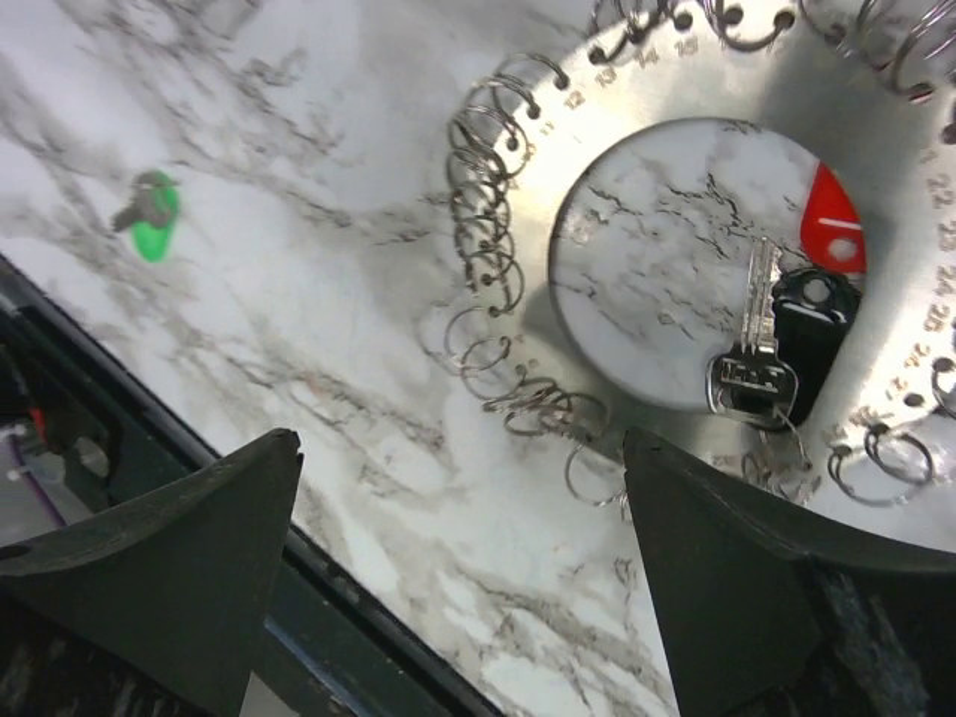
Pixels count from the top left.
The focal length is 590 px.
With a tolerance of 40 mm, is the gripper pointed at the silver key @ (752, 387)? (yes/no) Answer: No.
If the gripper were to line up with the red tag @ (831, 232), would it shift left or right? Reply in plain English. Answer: Horizontally, the red tag @ (831, 232) is offset from the gripper to the right.
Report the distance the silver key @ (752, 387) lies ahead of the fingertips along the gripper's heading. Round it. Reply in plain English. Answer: Projected onto the approach axis, the distance from the fingertips to the silver key @ (752, 387) comes to 2 cm.
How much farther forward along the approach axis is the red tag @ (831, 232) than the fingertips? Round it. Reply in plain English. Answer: The forward offset of the red tag @ (831, 232) from the gripper's fingertips along the gripper's axis is 4 cm.
